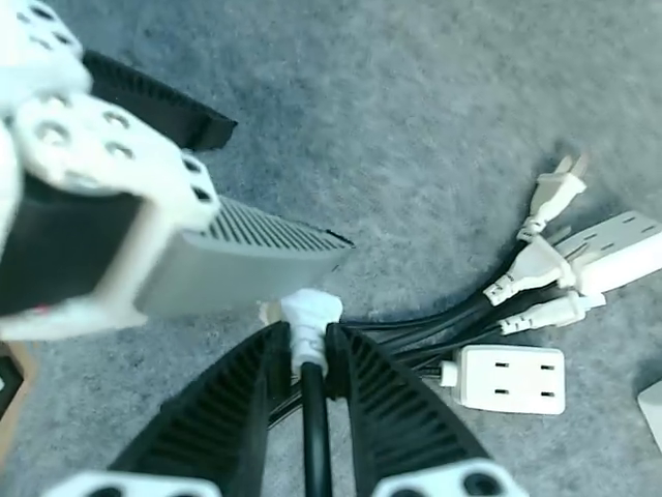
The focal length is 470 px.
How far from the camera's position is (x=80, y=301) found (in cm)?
9.4

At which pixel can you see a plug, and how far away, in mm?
(311, 312), 143 mm

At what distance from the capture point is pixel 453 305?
0.240 meters

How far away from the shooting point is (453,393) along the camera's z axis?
0.223m

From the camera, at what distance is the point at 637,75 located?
0.894 feet

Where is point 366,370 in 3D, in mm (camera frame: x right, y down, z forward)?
(5, 29, 110)

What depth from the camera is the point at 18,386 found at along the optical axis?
0.203m

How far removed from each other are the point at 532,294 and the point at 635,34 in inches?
6.89

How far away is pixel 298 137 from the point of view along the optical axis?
0.242 metres

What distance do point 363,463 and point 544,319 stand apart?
17.0 cm

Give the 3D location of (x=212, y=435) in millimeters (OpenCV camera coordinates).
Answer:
(-25, 35, 88)

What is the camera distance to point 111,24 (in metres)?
0.239

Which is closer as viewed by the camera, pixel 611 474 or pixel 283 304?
pixel 283 304

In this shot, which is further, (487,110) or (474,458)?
(487,110)

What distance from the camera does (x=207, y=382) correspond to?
10.2 centimetres

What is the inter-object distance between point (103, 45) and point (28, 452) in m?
0.195

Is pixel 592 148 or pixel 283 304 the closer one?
pixel 283 304

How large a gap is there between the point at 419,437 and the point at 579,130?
0.232 metres
